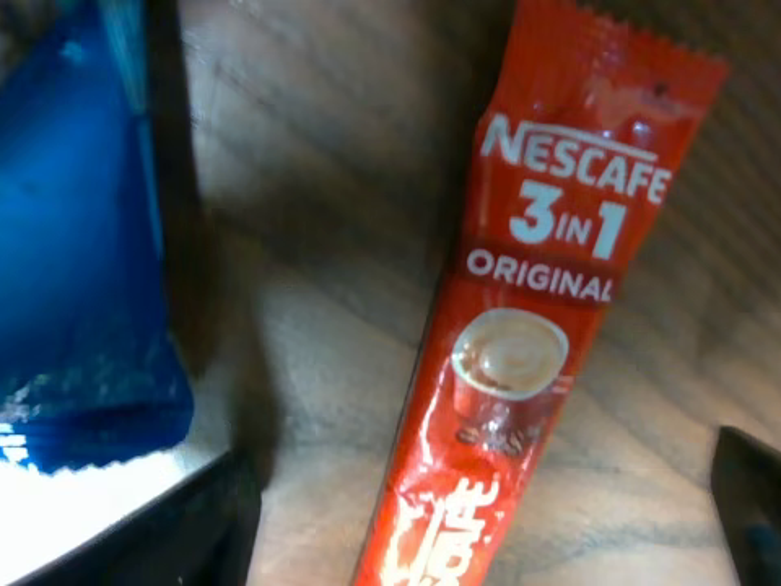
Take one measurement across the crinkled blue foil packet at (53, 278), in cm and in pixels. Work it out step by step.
Actual size ≈ 5.0 cm
Endpoints: (25, 59), (78, 467)
Apparent size = sqrt((78 - 25)^2 + (467 - 59)^2) = 411 px
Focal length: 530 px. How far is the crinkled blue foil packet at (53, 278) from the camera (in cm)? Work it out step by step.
Depth = focal length * actual size / apparent size = 530 * 5.0 / 411 = 6.4 cm
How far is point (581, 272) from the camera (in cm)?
8.2
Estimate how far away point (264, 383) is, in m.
0.09
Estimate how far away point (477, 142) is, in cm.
7.5
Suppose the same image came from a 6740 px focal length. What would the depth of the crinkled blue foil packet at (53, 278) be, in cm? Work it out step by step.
Depth = focal length * actual size / apparent size = 6740 * 5.0 / 411 = 82.0 cm
